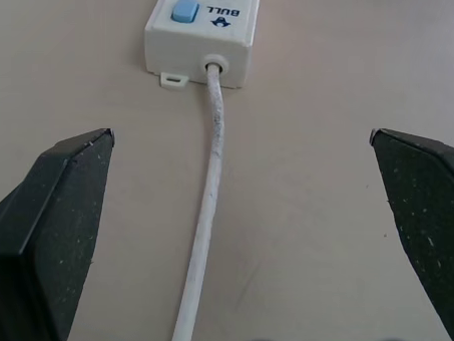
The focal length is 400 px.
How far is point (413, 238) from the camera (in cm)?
8.3
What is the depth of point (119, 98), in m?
0.217
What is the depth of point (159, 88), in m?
0.223
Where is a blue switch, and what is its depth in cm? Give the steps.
Position in the image: (181, 10)
Edge pixels: (174, 8), (197, 14)
Size in pixels = sqrt((197 - 174)^2 + (14 - 8)^2) = 24 px
True size: about 1.3 cm
Depth = focal length * true size / size in pixels = 400 * 1.3 / 24 = 21.7 cm
